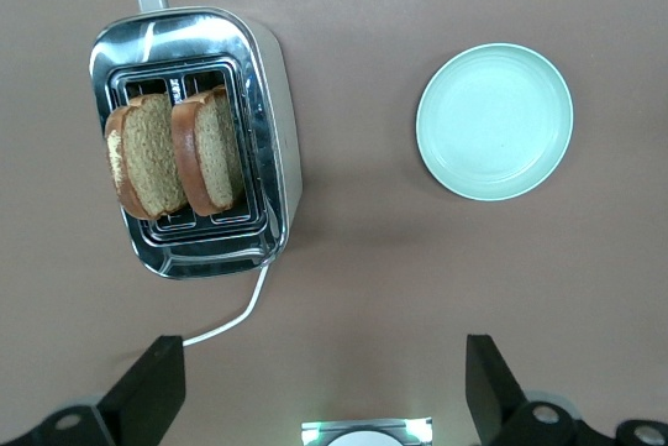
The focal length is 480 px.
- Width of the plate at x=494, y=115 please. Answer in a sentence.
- Side to side, the width of the plate at x=494, y=115 is about 19.7 centimetres.
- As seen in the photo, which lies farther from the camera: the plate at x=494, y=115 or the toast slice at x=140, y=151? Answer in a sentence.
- Of the plate at x=494, y=115 and the toast slice at x=140, y=151, the more distant from the viewpoint is the plate.
